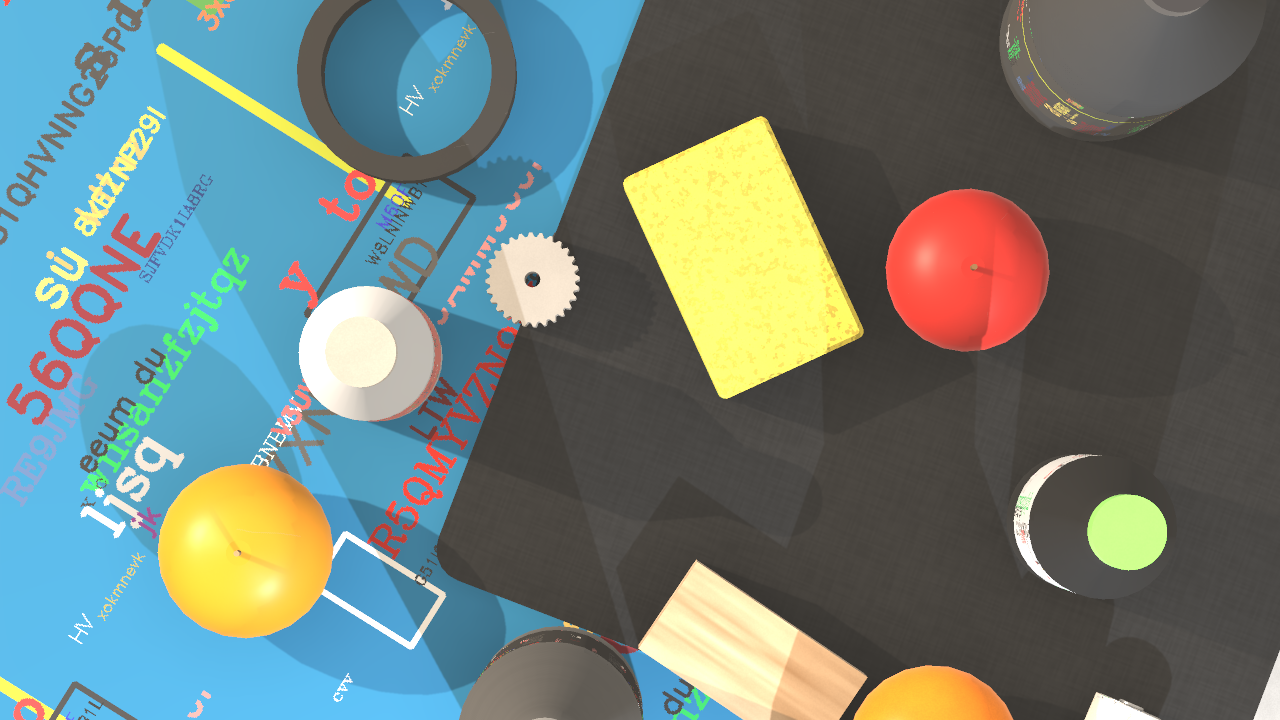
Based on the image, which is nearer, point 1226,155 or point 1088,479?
point 1088,479

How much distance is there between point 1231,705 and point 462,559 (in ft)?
1.151

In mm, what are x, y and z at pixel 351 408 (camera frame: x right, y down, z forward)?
(-124, 21, 1921)

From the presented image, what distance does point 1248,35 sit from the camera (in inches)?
69.84

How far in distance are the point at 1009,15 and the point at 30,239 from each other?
1.475 ft

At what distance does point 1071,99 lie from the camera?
186.8cm

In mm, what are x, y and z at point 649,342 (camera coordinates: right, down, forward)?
(4, -8, 2013)

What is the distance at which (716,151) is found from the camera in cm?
198.0

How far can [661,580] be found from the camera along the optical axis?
6.598ft

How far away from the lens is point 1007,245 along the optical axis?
195.1cm

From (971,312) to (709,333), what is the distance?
0.117 metres

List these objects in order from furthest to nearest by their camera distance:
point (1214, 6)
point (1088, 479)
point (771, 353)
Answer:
point (771, 353) → point (1088, 479) → point (1214, 6)

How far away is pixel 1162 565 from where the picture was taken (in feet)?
6.129

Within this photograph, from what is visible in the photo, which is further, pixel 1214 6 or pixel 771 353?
pixel 771 353

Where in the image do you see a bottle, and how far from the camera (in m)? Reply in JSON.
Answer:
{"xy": [370, 354], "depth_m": 1.890}

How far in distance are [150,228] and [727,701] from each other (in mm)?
335

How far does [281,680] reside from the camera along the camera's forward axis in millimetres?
2013

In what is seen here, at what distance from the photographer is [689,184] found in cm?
198.0
